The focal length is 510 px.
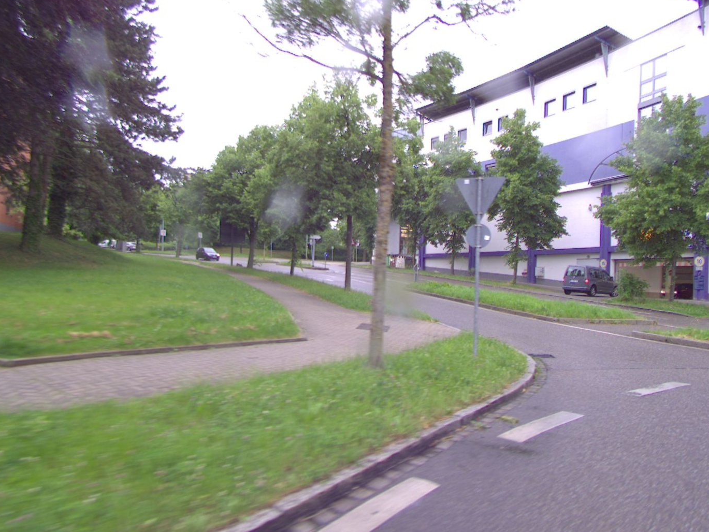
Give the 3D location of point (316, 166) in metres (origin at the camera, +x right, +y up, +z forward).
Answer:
(-1.56, 3.87, 20.77)

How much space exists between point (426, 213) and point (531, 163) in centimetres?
1275

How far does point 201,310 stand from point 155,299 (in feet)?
5.58

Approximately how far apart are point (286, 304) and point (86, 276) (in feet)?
22.2

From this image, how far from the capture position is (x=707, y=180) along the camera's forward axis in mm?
25665

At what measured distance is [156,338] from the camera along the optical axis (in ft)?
24.9

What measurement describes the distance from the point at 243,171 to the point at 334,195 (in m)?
20.3

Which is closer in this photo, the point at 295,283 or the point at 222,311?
the point at 222,311

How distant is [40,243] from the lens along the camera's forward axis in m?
25.1

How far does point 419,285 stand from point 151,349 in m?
20.9

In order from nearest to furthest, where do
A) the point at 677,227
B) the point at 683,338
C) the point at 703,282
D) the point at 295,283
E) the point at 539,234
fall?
the point at 683,338, the point at 295,283, the point at 677,227, the point at 703,282, the point at 539,234

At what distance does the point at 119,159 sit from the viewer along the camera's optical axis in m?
25.2

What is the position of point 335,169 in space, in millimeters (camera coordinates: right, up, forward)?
(-794, 3720, 20668)

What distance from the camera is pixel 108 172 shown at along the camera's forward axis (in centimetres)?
2564

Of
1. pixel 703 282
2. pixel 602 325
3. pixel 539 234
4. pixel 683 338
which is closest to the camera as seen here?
pixel 683 338

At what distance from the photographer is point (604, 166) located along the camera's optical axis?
3935cm

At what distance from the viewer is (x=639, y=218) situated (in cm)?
2599

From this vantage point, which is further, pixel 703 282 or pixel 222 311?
pixel 703 282

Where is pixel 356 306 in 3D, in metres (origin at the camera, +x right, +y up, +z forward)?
(0.05, -1.32, 17.34)

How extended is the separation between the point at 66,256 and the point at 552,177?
1275 inches

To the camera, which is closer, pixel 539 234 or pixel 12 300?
pixel 12 300

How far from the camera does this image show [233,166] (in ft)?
125

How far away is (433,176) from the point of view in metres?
45.0
